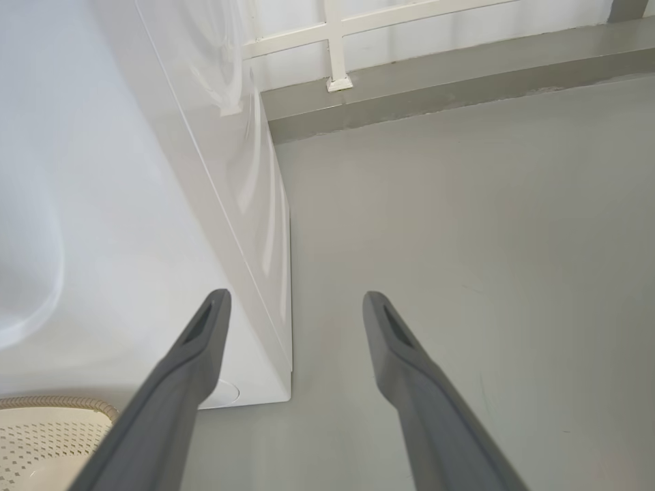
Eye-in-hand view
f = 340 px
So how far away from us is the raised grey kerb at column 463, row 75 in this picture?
34.4 inches or so.
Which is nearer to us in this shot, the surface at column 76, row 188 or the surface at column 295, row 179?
That would be the surface at column 76, row 188.
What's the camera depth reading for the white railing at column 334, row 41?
Roughly 31.7 inches.
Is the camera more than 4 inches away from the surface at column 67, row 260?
Yes
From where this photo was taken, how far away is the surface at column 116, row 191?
About 6.8 inches from the camera.
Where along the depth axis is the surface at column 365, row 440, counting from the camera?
I'd estimate 14.6 inches.
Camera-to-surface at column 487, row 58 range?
Around 36.1 inches.
